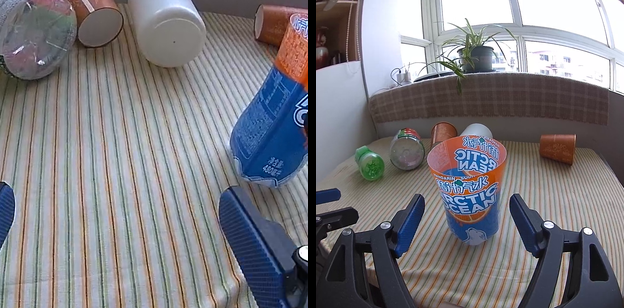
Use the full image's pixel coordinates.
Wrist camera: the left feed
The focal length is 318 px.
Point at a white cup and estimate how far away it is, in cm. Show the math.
Location: (167, 21)
Opposite edges: (135, 37), (194, 4)
Apparent size = √((194 − 135)² + (37 − 4)²) = 68 px
Physical size ≈ 6.5 cm
Distance from the camera = focal length × physical size / apparent size = 318 × 6.5 / 68 = 30.4 cm
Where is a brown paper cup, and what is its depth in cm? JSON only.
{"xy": [87, 6], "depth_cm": 29.7}
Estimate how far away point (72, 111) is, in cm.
25.8
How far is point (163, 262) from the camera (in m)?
0.172
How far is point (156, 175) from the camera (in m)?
0.222
